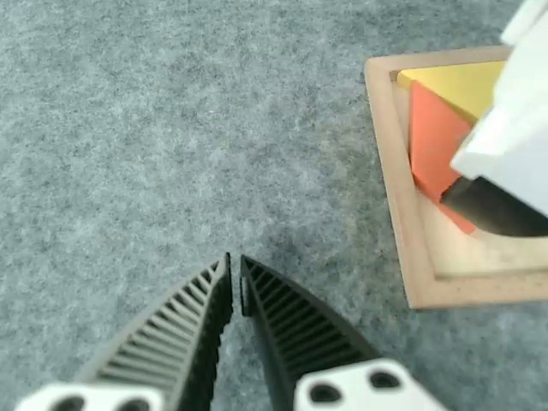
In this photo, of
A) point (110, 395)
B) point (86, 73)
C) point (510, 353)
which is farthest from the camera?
point (86, 73)

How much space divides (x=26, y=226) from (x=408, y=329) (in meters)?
0.167

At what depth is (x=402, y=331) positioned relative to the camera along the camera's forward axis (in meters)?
0.148

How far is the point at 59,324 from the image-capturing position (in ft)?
0.529

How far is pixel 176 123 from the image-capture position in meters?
0.187

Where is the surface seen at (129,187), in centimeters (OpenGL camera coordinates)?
(-6.2, 0.6, -17.9)

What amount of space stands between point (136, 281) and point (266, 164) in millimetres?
76

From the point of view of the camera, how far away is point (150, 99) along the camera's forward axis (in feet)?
0.629

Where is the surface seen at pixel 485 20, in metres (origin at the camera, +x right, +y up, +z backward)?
(0.110, 0.090, -0.195)

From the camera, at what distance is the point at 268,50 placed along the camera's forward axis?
0.646 feet

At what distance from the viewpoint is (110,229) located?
173 millimetres

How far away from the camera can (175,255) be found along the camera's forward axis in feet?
0.551

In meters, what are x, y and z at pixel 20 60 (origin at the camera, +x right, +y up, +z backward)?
(-0.130, 0.075, -0.209)

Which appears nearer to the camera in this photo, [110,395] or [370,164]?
[110,395]

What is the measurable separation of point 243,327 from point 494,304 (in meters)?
0.095

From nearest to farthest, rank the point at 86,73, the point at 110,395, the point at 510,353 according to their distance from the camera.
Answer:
the point at 110,395 < the point at 510,353 < the point at 86,73

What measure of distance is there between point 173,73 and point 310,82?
68mm

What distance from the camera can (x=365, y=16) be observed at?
0.202 metres

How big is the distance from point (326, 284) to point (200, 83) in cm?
11.3

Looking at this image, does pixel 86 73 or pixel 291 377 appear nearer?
pixel 291 377

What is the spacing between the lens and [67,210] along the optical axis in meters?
0.176

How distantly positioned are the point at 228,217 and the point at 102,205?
0.058 metres

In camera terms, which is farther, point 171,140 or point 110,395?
point 171,140
